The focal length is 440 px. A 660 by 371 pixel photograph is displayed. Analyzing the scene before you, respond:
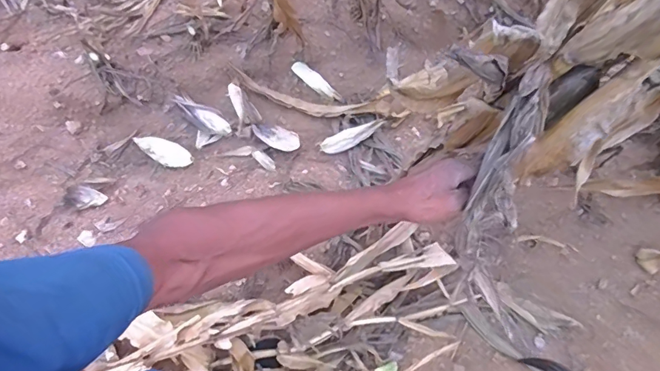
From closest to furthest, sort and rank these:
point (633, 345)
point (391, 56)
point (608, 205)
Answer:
point (391, 56) → point (633, 345) → point (608, 205)

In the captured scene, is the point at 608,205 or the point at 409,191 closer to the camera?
the point at 409,191

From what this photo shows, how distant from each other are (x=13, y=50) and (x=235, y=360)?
4.715 feet

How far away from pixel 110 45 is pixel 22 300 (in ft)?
5.36

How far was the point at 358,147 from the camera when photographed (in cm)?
151.6

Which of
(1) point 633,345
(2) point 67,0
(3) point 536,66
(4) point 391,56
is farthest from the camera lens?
(2) point 67,0

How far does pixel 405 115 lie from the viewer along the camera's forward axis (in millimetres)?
1588

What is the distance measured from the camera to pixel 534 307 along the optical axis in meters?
1.39

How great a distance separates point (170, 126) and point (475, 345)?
1.29m

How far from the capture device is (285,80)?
1.64m

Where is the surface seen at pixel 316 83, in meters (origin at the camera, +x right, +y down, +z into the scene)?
(-0.050, -0.378, 1.617)

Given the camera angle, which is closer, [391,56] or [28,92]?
[391,56]

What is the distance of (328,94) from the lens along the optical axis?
1.60 meters

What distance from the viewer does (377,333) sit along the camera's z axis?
4.379 feet

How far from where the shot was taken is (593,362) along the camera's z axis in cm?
130.6

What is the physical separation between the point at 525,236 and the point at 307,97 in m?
0.91

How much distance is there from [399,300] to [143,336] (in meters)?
0.75

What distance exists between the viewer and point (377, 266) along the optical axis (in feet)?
3.98

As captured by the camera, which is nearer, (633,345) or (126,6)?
(633,345)

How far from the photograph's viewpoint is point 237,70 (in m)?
1.60

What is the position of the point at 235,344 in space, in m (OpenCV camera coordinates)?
(-0.267, 0.451, 1.238)

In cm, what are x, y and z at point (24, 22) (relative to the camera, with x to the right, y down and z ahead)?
(-127.9, -68.2, 183.1)

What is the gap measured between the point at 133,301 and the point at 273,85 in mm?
1406
